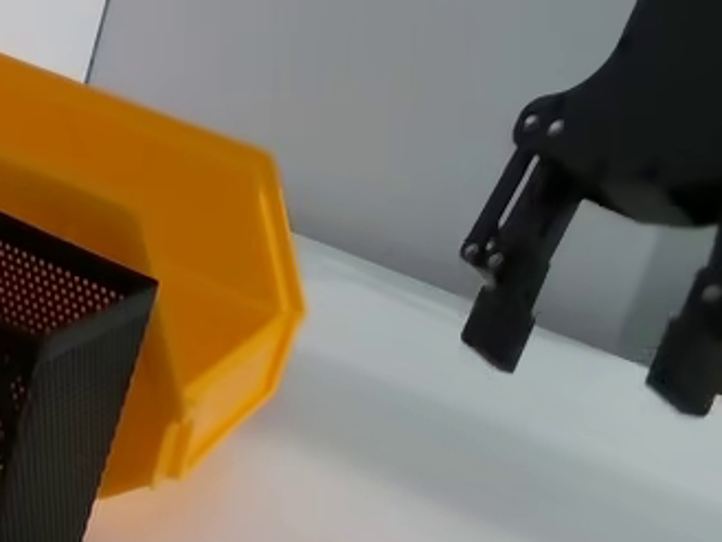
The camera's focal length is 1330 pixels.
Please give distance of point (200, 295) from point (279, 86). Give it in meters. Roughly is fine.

Around 0.38 meters

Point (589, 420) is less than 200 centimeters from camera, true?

Yep

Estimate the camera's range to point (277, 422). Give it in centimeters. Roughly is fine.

Around 60 centimeters

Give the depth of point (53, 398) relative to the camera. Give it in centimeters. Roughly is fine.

Around 35 centimeters

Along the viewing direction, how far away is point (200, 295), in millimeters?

Around 550 millimeters

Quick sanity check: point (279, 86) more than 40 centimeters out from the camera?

Yep

